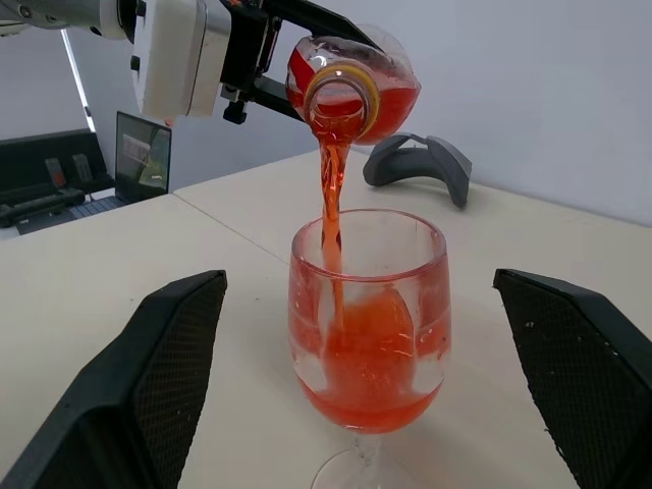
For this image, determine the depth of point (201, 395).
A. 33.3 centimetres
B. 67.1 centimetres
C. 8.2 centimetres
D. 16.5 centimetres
C
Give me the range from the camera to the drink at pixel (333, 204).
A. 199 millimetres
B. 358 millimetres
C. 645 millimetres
A
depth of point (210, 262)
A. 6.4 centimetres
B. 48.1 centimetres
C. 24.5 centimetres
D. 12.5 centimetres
B
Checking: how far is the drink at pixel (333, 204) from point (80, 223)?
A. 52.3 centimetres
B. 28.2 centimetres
A
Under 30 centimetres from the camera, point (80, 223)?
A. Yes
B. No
B
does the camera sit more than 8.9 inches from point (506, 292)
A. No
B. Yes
A
